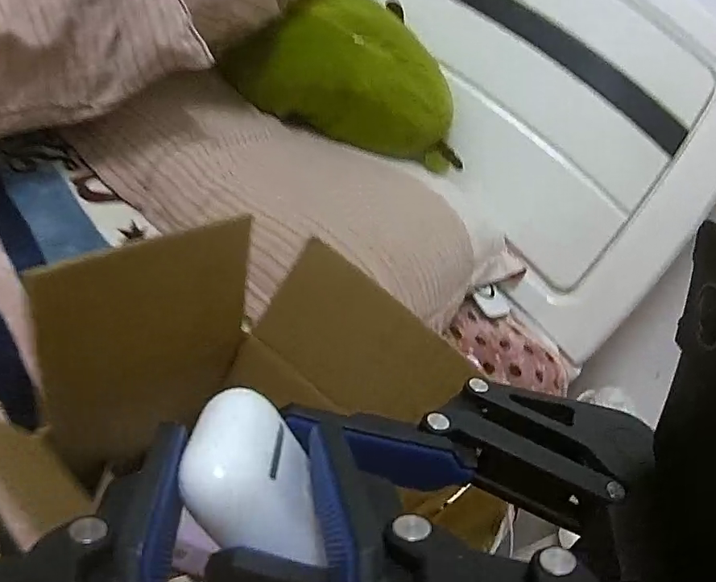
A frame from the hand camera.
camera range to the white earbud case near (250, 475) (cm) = 9
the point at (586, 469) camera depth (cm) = 13
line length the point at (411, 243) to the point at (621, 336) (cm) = 48
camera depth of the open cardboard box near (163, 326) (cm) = 21
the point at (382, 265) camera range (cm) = 45
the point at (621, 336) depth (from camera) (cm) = 75
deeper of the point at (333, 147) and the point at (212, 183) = point at (333, 147)
